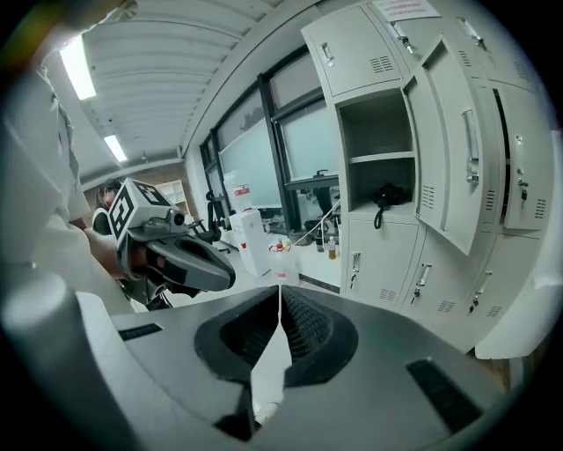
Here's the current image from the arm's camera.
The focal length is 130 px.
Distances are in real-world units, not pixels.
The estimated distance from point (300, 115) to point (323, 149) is 0.465 m.
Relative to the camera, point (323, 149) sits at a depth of 1.179 m.
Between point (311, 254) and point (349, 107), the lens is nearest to point (349, 107).
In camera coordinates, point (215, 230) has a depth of 2.336 m.
